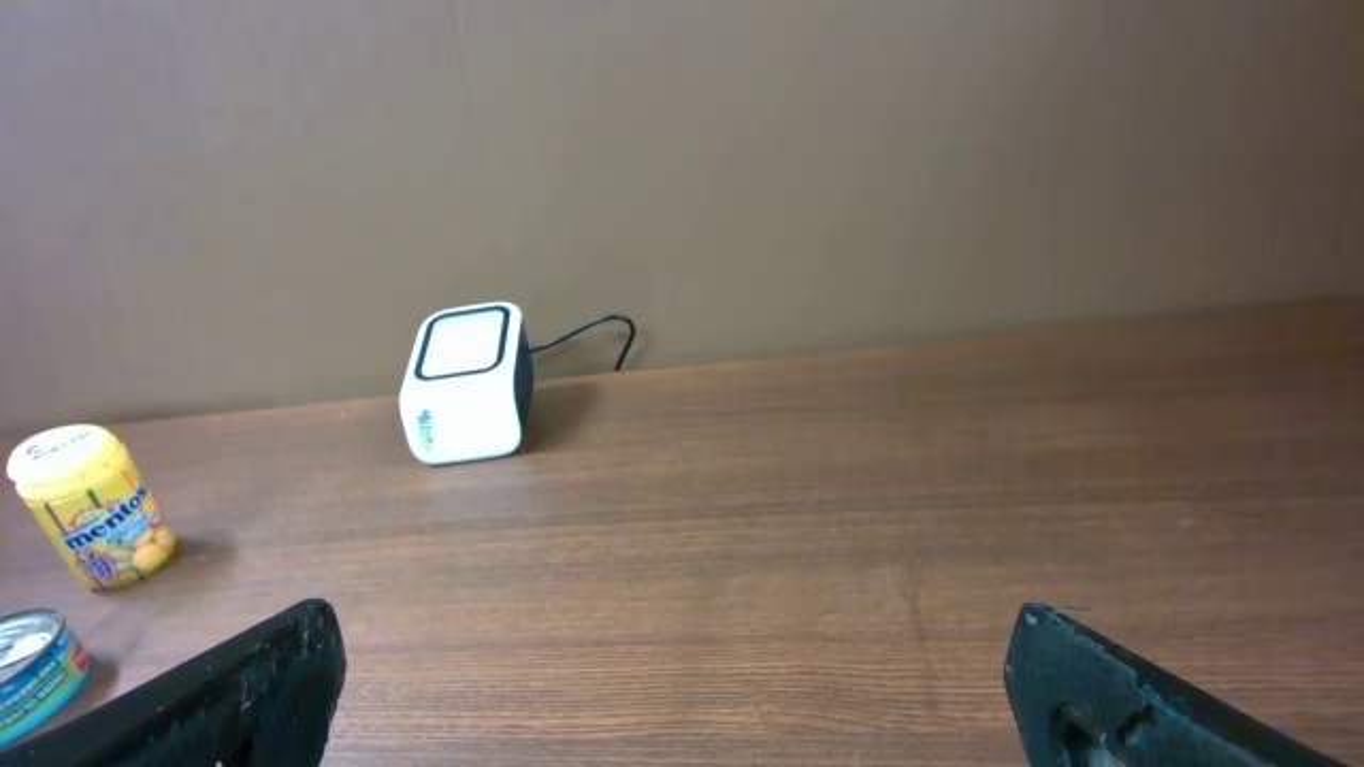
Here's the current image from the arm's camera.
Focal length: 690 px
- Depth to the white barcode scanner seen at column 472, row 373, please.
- Approximately 52.3 cm.
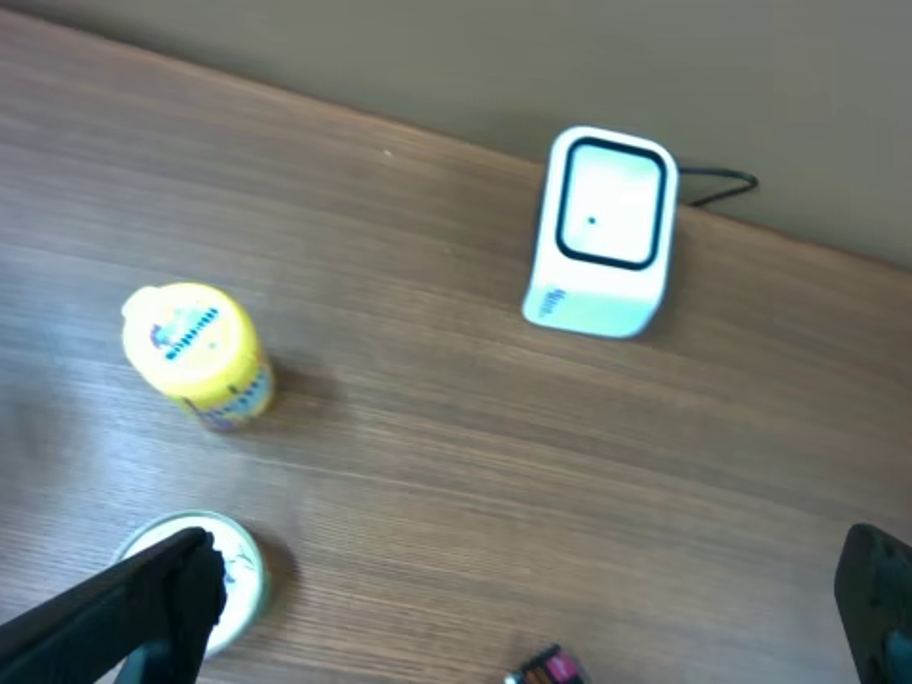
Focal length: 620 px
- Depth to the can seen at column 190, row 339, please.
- Approximately 29.8 cm.
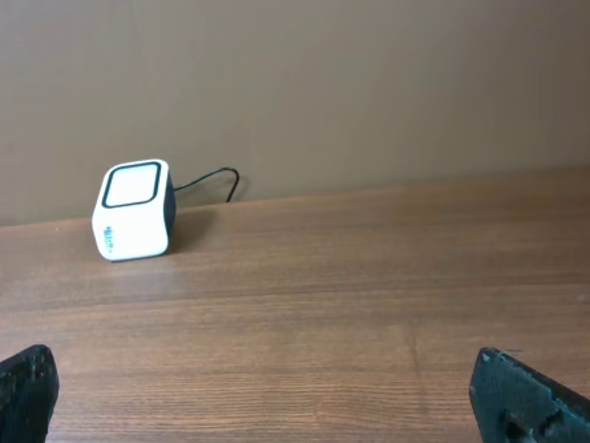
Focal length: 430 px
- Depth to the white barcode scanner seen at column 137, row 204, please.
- Approximately 52.3 cm.
